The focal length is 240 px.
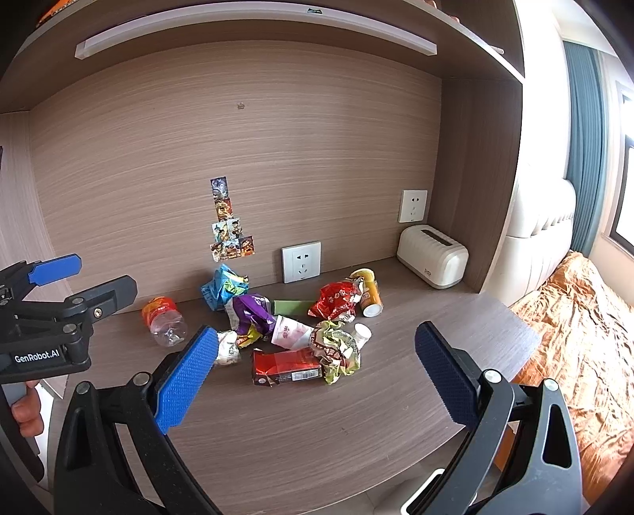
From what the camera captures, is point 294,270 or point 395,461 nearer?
point 395,461

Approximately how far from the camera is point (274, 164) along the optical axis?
410 millimetres

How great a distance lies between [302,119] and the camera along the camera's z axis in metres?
0.387

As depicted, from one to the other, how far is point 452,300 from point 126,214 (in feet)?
2.239

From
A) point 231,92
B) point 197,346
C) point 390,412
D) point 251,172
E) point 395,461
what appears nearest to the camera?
point 197,346

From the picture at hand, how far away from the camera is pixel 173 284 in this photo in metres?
0.441

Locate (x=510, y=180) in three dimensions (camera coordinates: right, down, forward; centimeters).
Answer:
(39.8, -16.3, 35.9)

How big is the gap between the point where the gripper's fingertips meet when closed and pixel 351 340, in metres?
0.233

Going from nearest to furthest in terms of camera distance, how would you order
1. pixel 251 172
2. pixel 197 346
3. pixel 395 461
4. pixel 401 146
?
pixel 197 346, pixel 395 461, pixel 251 172, pixel 401 146

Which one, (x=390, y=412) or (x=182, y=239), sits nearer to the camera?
(x=390, y=412)

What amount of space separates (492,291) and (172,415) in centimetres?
86.0

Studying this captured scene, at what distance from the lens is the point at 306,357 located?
1.069ft

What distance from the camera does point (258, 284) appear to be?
1.711ft

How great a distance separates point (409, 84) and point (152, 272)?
2.244 ft

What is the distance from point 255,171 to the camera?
40.4 centimetres

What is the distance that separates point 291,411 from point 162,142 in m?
0.459

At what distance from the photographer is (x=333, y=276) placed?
561mm

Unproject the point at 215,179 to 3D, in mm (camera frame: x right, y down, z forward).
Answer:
(-174, -142, 383)

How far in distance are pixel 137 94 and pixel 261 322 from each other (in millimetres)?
443

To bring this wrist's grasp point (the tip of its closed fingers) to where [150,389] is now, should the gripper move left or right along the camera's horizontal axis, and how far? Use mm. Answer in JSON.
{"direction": "left", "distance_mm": 57}

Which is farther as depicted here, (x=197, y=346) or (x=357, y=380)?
(x=357, y=380)

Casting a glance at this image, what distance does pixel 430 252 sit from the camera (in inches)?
19.95

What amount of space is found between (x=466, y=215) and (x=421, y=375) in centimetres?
38.6

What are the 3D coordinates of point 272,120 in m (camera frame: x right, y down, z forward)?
(-0.075, -0.244, 0.368)

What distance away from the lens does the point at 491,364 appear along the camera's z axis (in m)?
0.319

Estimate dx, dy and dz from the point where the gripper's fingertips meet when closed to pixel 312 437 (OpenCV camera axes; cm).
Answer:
(-0.5, 18.7, 12.0)

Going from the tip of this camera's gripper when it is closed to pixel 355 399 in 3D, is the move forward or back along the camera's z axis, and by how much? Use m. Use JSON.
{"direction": "forward", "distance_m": 0.169}
